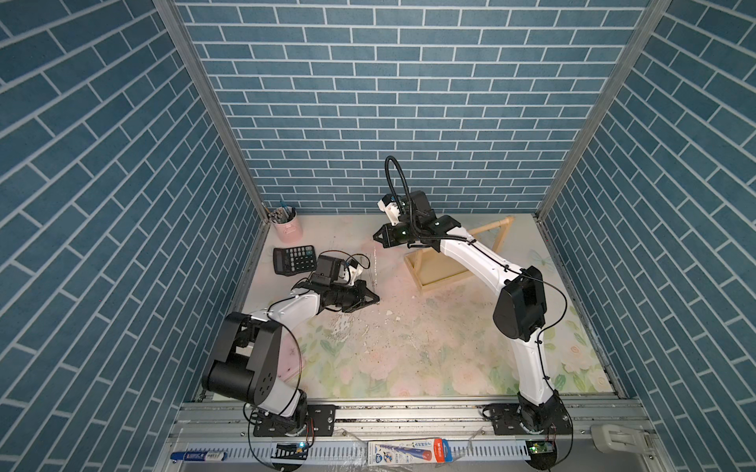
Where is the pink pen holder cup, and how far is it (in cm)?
(290, 231), 107.1 cm
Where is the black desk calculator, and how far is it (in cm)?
(288, 260), 105.1 cm
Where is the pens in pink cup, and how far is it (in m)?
(285, 213), 1.088 m
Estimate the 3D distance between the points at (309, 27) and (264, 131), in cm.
36.4
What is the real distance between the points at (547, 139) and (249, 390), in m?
1.11
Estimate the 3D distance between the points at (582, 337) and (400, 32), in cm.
103.1
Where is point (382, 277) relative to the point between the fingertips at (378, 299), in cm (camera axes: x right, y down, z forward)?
0.6, -4.7, 16.6
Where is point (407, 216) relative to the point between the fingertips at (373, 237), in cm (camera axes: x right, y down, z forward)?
9.5, -5.2, -14.6
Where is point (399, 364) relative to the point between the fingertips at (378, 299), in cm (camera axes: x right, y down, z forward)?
6.0, 18.6, -2.7
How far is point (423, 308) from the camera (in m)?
0.96
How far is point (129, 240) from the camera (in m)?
0.62
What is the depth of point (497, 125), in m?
0.96
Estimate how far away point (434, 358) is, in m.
0.86
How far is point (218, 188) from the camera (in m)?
0.94
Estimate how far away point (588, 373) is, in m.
0.84
